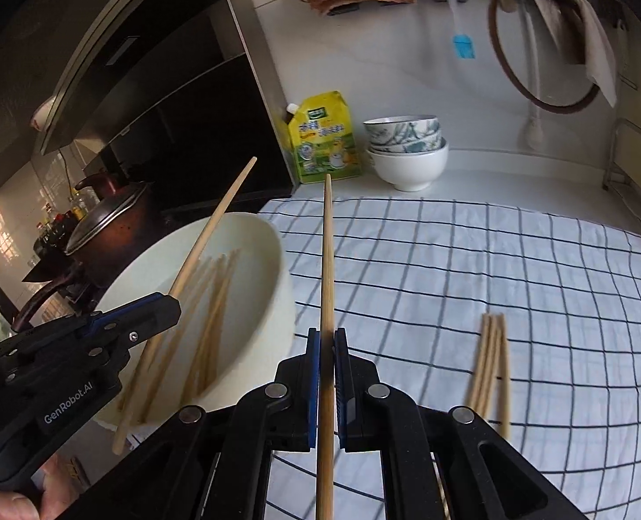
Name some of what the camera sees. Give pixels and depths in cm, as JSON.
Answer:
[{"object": "checked cloth", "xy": [544, 283], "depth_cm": 21.8}]

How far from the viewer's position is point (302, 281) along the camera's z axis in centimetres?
32.2

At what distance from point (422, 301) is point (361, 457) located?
6.25 inches

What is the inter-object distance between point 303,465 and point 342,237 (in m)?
0.28

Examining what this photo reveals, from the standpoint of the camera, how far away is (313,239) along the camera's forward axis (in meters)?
0.38

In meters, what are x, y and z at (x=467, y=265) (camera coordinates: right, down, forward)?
(0.163, 0.004, 0.271)

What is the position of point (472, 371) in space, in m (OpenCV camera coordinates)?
(0.125, 0.090, 0.183)

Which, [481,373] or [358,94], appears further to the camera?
[358,94]

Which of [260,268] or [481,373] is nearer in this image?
[481,373]

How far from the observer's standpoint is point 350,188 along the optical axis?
47.7 cm

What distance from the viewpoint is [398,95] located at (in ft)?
1.33

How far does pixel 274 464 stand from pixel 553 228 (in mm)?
403

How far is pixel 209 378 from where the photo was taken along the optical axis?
215 millimetres

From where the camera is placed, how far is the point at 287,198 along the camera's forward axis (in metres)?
0.52

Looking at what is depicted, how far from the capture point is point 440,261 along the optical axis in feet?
0.94

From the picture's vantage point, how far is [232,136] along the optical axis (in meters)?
0.48

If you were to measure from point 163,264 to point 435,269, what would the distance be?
369 mm

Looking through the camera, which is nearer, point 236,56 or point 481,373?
point 481,373
